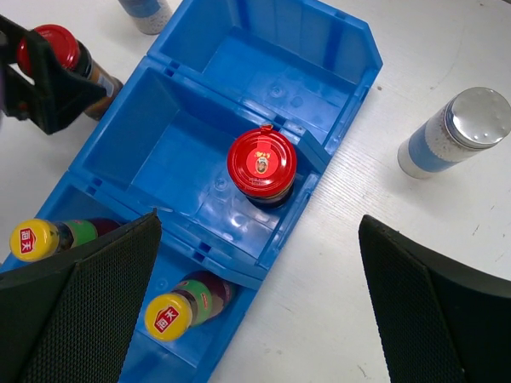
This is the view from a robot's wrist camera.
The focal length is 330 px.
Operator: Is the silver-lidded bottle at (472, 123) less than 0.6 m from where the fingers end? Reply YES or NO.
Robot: YES
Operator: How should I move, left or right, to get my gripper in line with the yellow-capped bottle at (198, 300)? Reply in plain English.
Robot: The side of the gripper that the yellow-capped bottle at (198, 300) is on is the left.
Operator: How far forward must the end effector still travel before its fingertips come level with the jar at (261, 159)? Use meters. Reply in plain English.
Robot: The axial distance from the jaws to the jar at (261, 159) is 0.135 m.
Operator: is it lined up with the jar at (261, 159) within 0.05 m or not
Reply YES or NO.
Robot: NO
